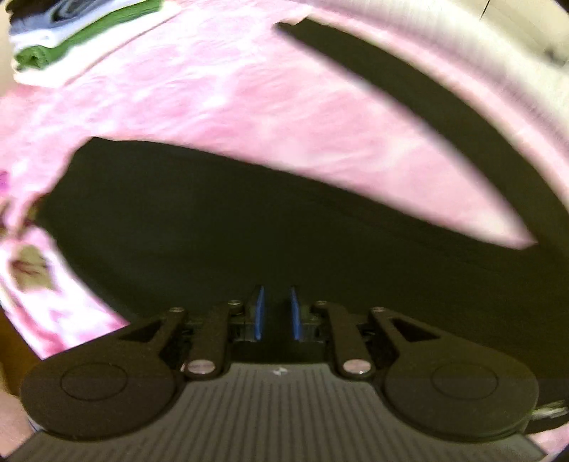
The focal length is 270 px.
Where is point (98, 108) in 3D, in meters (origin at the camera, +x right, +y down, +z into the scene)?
(-0.220, -0.143, 0.243)

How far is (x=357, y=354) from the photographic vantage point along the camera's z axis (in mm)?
66

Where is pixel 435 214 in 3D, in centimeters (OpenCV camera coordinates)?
(15.9, -1.3, 23.8)

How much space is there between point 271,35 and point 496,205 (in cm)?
42.6

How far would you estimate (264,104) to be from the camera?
274mm

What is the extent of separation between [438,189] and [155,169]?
0.946ft

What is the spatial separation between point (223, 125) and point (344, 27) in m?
0.373

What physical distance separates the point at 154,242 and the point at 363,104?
28.4 centimetres

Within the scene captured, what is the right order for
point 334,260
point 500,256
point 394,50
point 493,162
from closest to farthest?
1. point 334,260
2. point 500,256
3. point 493,162
4. point 394,50

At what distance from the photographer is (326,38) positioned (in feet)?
1.208

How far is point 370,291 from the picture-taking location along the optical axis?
0.176 meters

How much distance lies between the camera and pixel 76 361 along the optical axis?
0.050 m

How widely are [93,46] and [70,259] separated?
1.197ft

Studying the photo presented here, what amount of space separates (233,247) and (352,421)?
0.485ft

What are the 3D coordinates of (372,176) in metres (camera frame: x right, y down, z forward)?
(0.092, -0.050, 0.248)

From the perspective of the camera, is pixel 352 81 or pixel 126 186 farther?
pixel 352 81

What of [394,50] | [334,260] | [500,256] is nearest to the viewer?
[334,260]

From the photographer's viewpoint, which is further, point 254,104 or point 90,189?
point 254,104

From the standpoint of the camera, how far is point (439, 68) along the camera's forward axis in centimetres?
38.8

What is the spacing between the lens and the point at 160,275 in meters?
0.165

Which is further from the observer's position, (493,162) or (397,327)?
(493,162)

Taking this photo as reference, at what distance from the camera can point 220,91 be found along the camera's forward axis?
0.907 ft

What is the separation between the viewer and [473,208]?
0.254 m
